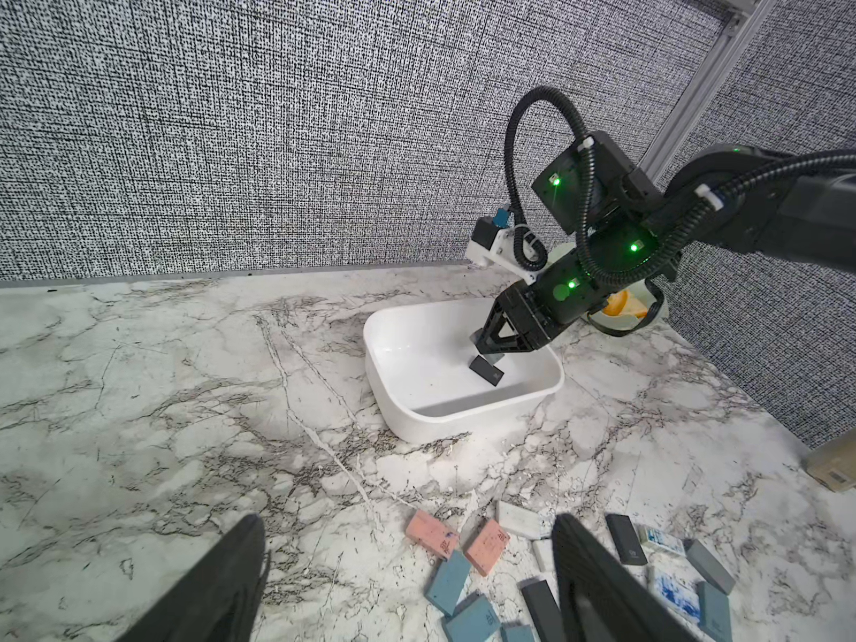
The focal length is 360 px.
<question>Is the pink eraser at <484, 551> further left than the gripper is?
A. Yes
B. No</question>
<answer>B. No</answer>
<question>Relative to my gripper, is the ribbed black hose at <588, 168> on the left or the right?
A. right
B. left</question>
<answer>A. right</answer>
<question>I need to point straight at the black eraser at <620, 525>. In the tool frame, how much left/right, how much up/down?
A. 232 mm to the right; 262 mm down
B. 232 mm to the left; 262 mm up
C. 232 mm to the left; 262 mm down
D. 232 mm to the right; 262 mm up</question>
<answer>A. 232 mm to the right; 262 mm down</answer>
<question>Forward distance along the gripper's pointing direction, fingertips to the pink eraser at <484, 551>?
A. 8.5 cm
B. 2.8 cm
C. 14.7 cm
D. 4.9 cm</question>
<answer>C. 14.7 cm</answer>
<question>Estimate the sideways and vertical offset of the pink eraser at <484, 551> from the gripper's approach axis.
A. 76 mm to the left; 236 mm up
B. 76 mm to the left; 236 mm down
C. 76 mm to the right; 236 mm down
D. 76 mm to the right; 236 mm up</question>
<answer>C. 76 mm to the right; 236 mm down</answer>
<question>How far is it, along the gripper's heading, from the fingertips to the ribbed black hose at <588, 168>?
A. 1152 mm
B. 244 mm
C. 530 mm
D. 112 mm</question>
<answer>B. 244 mm</answer>
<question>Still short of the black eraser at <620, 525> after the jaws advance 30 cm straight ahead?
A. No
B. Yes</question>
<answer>A. No</answer>
